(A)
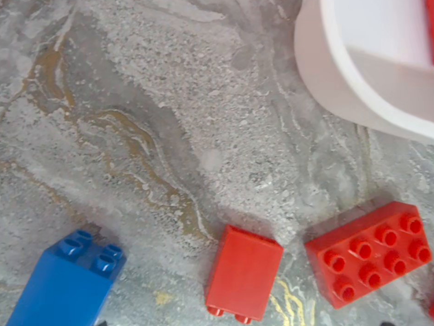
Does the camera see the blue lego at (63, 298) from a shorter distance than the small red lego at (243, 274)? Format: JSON {"answer": true}
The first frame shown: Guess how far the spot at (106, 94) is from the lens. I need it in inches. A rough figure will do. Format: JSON {"answer_in": 7}
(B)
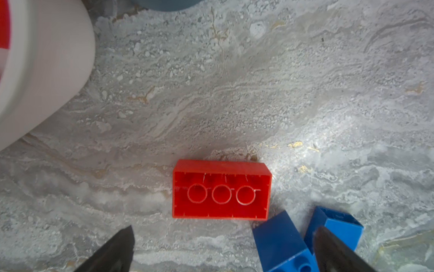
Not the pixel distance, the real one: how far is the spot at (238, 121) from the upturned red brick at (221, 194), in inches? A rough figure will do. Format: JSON {"answer_in": 2}
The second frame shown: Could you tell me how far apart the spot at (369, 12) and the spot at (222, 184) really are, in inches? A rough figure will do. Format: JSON {"answer_in": 6}
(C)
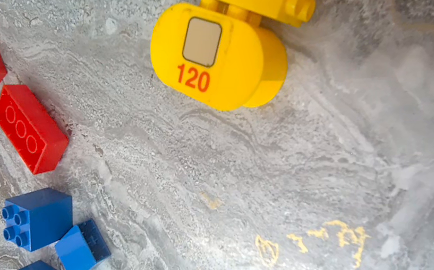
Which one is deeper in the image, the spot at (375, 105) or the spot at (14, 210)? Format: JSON {"answer": "spot at (14, 210)"}
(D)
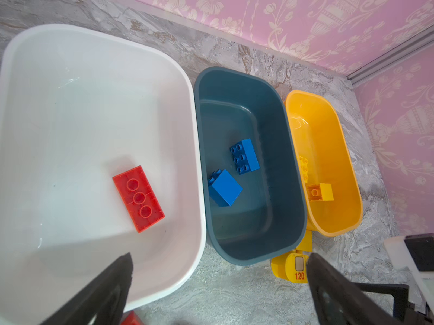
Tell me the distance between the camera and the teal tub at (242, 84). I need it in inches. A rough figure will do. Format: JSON {"answer_in": 11}
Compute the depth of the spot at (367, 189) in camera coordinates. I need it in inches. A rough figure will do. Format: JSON {"answer_in": 20}
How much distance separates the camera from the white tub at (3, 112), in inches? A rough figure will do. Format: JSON {"answer_in": 5}
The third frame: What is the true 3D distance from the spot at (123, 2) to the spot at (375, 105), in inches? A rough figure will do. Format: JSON {"answer_in": 6}
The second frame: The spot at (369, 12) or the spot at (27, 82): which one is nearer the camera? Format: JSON {"answer": "spot at (27, 82)"}
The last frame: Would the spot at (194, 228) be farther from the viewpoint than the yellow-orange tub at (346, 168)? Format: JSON {"answer": false}
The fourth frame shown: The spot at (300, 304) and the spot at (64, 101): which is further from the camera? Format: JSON {"answer": "spot at (300, 304)"}
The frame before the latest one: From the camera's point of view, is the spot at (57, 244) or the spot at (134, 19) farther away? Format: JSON {"answer": "spot at (57, 244)"}
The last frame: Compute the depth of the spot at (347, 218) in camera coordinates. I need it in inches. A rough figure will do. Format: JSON {"answer_in": 14}
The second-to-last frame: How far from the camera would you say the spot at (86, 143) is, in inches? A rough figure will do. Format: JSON {"answer_in": 10}
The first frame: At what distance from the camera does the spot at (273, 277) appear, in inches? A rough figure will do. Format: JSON {"answer_in": 6}
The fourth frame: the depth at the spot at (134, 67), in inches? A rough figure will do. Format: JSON {"answer_in": 9}
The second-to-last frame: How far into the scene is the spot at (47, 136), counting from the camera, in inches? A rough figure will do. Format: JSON {"answer_in": 10}
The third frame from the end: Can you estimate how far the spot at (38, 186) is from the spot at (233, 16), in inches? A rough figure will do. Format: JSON {"answer_in": 7}
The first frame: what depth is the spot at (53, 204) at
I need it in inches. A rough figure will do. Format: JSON {"answer_in": 7}
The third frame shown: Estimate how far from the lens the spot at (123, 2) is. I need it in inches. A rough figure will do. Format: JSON {"answer_in": 9}
